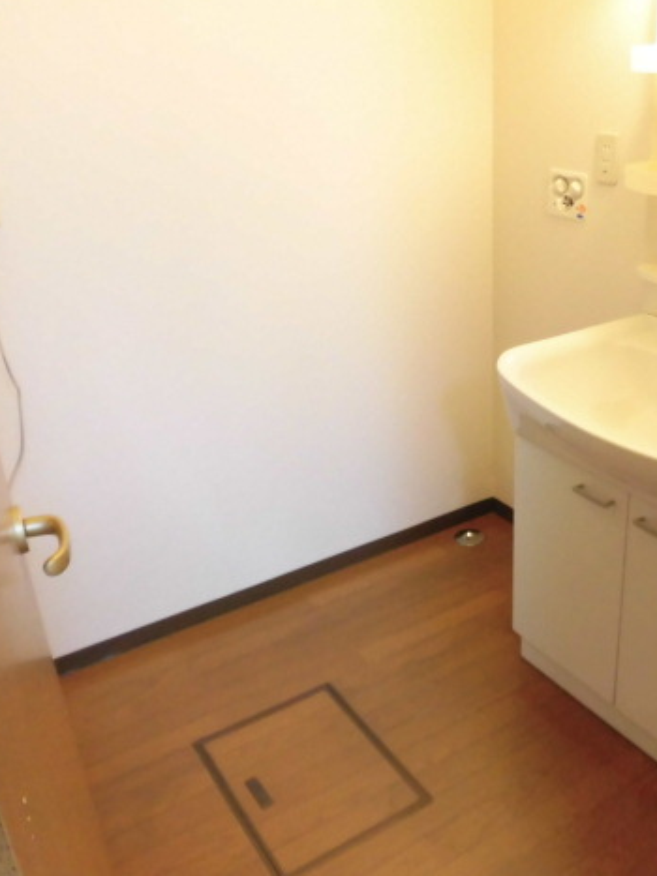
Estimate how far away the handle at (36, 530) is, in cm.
96.1
